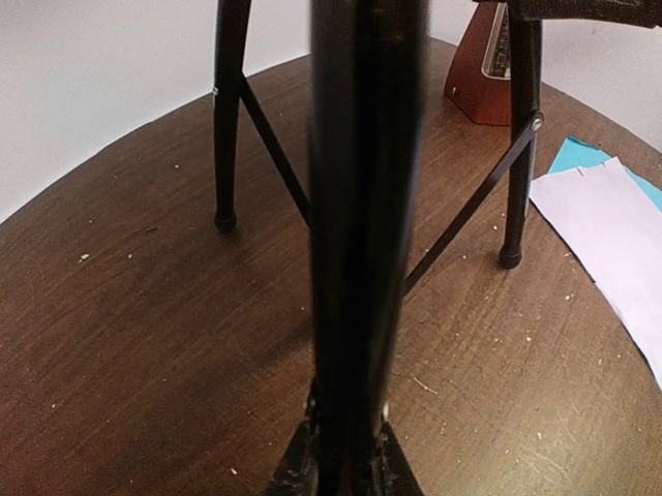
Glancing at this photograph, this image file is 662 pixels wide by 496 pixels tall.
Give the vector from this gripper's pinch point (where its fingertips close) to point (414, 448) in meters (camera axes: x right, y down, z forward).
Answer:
(0.044, 0.062, 0.093)

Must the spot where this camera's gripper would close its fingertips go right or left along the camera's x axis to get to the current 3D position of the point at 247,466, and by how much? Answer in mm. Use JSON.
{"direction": "left", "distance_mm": 56}

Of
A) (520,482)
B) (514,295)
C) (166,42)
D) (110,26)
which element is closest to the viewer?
(520,482)

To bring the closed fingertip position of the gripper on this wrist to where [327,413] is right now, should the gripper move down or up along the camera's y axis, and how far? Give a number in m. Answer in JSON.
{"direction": "up", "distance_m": 0.018}

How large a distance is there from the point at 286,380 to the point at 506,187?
282 millimetres

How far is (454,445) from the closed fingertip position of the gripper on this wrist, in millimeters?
132

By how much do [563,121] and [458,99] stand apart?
0.185 m

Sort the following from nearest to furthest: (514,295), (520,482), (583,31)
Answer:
1. (520,482)
2. (514,295)
3. (583,31)

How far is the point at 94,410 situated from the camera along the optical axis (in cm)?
18.8

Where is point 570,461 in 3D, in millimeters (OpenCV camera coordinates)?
(155, 136, 171)

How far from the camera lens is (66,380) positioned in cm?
19.9

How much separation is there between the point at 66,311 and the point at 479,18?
0.547 metres

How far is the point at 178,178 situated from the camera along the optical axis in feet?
1.091

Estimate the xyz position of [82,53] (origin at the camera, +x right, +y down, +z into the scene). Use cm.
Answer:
(-32.0, -25.5, 29.8)

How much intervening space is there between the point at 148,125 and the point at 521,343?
49.8 cm

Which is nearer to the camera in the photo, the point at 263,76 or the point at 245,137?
the point at 245,137

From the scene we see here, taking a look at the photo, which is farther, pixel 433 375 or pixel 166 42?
pixel 166 42

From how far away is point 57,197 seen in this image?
0.322m

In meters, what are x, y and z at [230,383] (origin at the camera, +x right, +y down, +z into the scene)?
(-0.071, 0.082, 0.209)

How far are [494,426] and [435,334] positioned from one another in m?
0.076

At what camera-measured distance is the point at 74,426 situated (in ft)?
0.587

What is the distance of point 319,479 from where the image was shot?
2.55 inches

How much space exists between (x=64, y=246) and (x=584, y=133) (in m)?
0.694

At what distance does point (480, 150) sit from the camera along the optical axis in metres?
0.367

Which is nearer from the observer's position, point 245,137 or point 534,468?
point 534,468

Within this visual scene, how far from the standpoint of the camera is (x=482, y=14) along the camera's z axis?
0.333m

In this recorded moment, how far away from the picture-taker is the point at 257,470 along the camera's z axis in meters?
0.176
